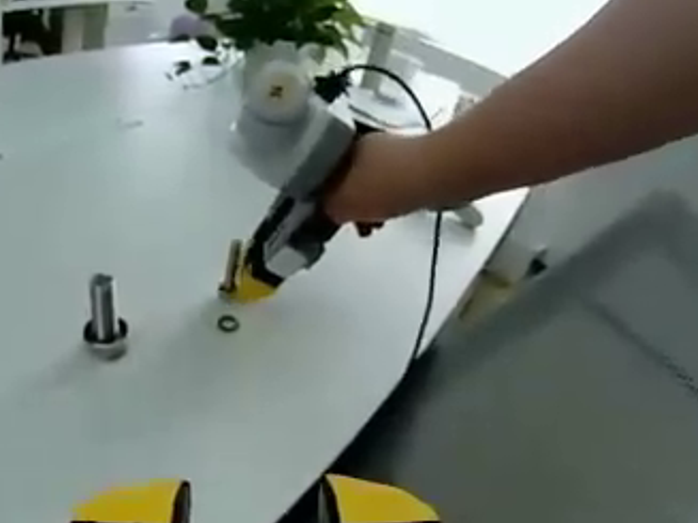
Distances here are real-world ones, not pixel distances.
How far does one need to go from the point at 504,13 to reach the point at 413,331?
8.241ft

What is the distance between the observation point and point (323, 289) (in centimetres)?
45.7

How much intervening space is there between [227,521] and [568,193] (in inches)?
89.85

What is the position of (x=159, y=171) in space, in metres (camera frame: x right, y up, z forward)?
(-0.250, 0.124, 0.561)

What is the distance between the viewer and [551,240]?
7.292 ft

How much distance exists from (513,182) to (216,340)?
0.841 ft

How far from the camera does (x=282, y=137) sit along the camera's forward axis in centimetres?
26.8

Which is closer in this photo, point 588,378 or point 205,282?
point 588,378

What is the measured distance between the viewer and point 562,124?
0.23 metres

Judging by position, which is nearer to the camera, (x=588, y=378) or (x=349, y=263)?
(x=588, y=378)

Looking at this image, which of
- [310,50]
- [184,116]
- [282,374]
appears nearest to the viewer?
[282,374]

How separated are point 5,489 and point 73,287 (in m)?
0.20

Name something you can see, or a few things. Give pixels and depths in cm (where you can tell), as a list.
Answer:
- potted plant (282, 7): 92.1 cm
- grey mesh chair (645, 466)
- washer (229, 321): 37.9 cm
- threaded stud (105, 310): 28.4 cm
- black cable (432, 278)

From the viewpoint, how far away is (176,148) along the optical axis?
0.64m

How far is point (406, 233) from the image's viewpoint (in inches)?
24.15

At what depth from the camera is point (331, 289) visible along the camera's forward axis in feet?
1.52

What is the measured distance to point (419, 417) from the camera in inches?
13.88

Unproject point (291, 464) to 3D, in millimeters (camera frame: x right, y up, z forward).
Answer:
(-35, -139, 287)
